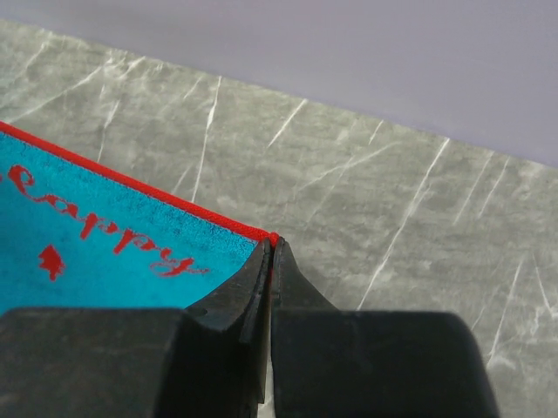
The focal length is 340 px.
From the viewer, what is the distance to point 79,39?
36.3cm

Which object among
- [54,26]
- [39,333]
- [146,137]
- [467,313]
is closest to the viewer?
[39,333]

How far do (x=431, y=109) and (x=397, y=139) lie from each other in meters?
0.05

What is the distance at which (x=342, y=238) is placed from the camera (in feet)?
1.03

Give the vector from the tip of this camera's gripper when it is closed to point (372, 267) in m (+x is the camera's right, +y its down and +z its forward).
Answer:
(0.083, 0.036, 0.159)

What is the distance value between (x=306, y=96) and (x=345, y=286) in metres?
0.19

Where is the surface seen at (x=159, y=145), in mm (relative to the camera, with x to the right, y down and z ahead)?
(-123, -60, 334)

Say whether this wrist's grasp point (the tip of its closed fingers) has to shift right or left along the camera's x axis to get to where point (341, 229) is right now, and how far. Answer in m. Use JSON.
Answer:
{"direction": "right", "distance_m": 0.056}

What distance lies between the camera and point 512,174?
33.6 cm

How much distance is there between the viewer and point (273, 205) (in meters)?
0.32

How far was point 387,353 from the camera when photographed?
0.03 metres

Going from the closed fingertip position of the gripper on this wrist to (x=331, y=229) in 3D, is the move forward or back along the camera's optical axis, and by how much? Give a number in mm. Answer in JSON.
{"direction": "forward", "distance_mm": 167}

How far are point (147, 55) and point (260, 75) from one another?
123 mm

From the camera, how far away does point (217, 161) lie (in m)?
0.33

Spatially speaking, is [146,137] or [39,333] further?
[146,137]

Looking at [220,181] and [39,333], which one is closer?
[39,333]

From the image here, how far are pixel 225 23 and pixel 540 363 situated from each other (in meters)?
0.43

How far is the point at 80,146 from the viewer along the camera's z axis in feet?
1.09

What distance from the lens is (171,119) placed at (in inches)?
13.45

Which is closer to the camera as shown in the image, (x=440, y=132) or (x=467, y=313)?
(x=467, y=313)

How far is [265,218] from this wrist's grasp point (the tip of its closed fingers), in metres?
0.17

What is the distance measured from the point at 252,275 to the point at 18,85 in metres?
0.39

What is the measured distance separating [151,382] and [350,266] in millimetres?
289

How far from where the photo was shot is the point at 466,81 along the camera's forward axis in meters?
0.32

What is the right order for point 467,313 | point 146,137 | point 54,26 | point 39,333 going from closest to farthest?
1. point 39,333
2. point 467,313
3. point 146,137
4. point 54,26

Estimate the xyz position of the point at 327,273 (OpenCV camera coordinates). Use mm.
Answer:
(37, 58, 306)

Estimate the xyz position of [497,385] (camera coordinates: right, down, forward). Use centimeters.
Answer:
(17.8, 15.0, 28.5)
